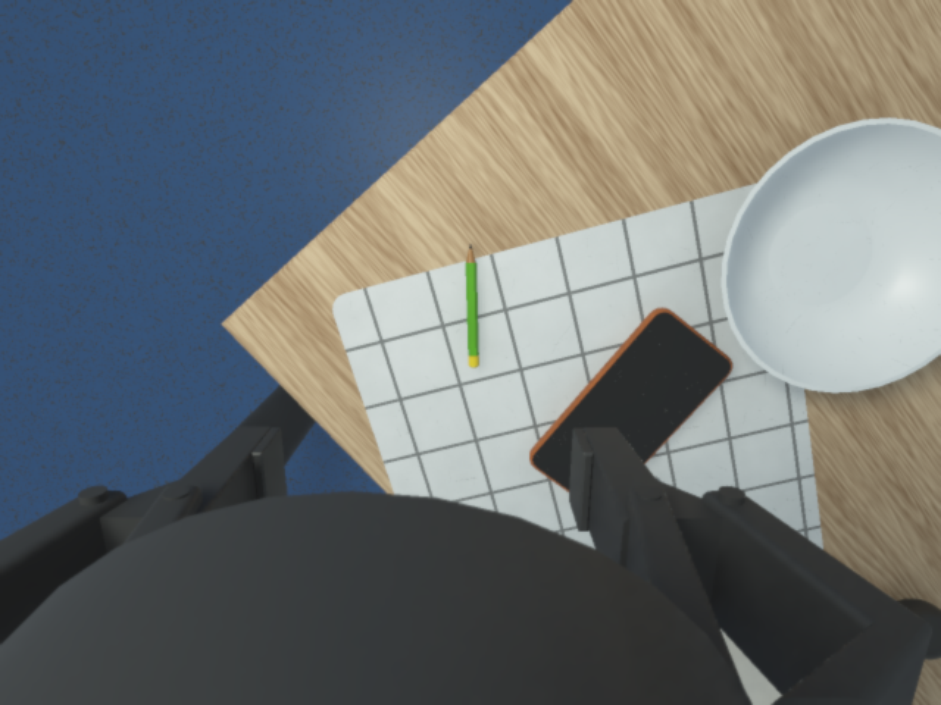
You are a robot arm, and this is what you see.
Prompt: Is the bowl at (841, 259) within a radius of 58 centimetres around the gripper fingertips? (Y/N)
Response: Y.

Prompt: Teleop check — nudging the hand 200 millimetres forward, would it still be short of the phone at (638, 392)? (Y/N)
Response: Y.

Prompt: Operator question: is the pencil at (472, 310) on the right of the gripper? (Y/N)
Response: Y.

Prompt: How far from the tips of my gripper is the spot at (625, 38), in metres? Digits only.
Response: 0.326

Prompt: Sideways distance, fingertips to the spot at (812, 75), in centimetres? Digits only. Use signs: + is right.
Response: 22.3

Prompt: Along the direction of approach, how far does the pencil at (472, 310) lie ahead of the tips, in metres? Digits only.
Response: 0.262

